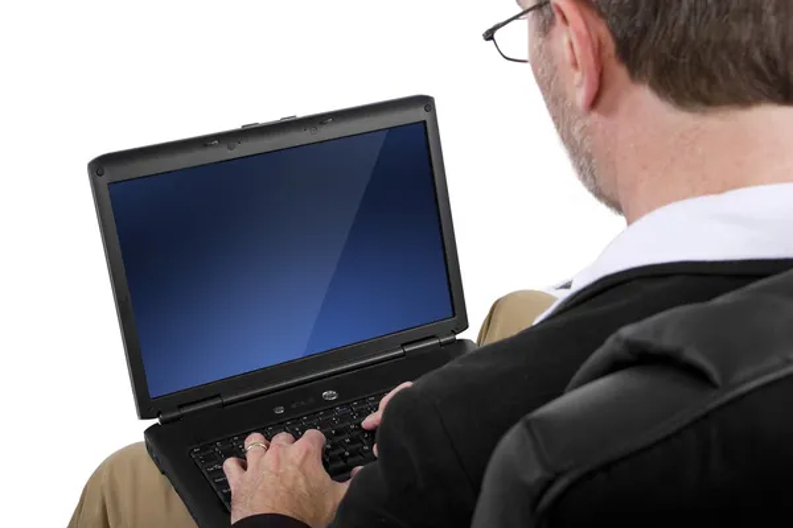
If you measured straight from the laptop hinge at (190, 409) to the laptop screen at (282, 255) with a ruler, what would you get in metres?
About 0.18 metres

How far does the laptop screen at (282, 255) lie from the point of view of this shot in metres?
About 1.88 metres

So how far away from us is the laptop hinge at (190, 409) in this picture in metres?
About 1.84 metres

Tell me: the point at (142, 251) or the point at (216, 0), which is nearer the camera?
The point at (142, 251)

